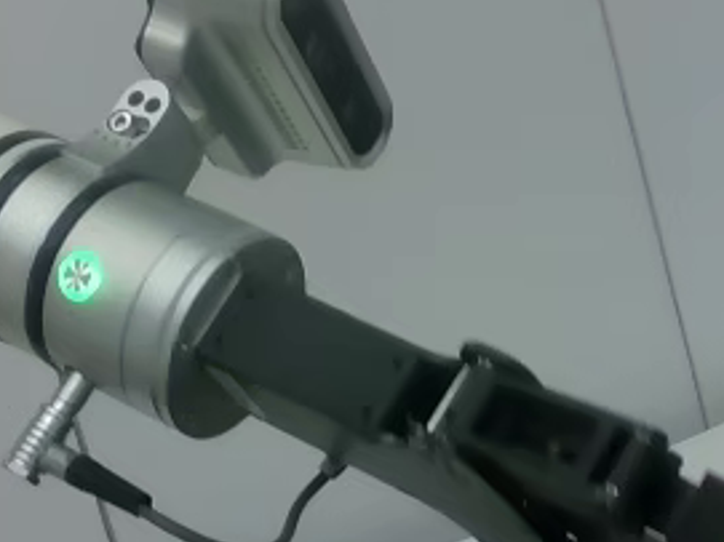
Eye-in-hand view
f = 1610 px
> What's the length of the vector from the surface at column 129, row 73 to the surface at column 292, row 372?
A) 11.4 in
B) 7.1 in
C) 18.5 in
C
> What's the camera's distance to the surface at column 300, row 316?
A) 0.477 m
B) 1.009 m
A
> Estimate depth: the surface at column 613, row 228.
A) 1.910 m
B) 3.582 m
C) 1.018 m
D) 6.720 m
C
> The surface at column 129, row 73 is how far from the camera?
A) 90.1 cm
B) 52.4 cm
A
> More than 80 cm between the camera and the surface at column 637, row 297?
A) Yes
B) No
A
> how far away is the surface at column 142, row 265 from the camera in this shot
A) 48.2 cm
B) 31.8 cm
A
